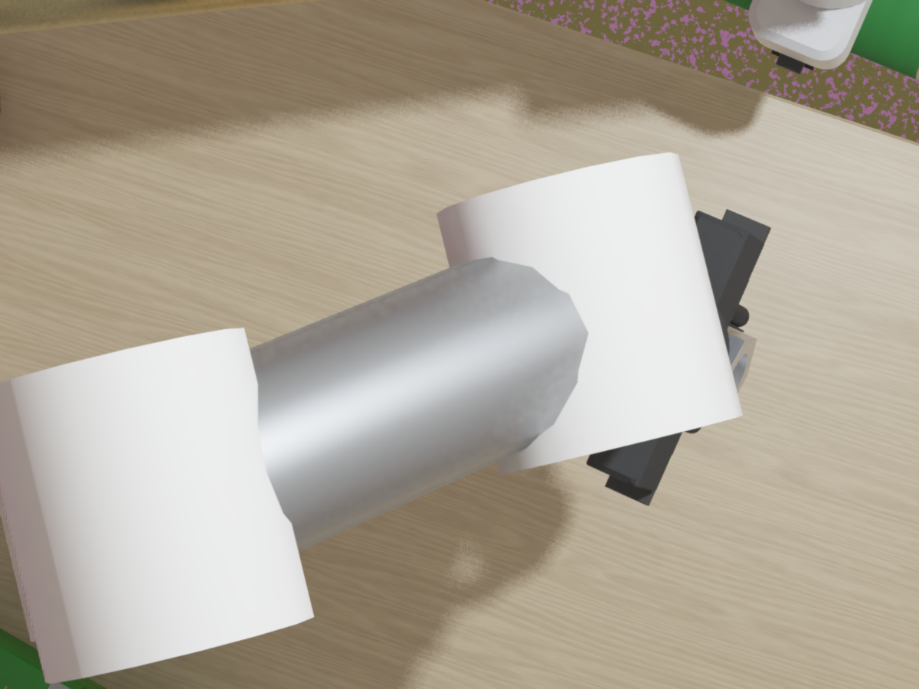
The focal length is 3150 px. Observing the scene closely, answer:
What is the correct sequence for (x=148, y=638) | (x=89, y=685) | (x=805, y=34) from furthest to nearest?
(x=89, y=685) > (x=805, y=34) > (x=148, y=638)

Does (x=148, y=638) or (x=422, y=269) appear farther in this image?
(x=422, y=269)

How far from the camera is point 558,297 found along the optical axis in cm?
115.7

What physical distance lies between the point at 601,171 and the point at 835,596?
0.645 meters

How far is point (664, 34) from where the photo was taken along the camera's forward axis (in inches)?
106.21

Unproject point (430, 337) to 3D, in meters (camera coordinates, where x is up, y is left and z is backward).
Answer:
(0.002, 0.010, -1.127)

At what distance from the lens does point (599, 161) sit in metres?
1.762

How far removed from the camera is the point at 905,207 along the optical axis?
176.1cm

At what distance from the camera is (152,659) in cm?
104.3

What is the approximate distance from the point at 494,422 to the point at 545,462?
1.51 inches

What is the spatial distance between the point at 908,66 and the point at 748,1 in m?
0.091

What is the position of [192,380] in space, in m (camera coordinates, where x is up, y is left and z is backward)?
(-0.012, 0.089, -1.055)

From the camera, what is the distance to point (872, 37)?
1.631 m

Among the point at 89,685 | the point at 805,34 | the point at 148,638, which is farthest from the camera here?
the point at 89,685

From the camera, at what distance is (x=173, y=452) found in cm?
104.9

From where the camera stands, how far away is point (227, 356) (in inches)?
42.13

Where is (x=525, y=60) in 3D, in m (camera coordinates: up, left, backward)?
(0.159, -0.037, -1.763)

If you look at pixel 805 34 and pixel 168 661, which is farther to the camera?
pixel 168 661

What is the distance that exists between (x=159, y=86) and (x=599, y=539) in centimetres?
35.2

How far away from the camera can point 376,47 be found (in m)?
1.764

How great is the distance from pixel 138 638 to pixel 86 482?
0.054 metres

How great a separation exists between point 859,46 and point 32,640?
0.525 meters

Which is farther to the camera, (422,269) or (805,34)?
(422,269)
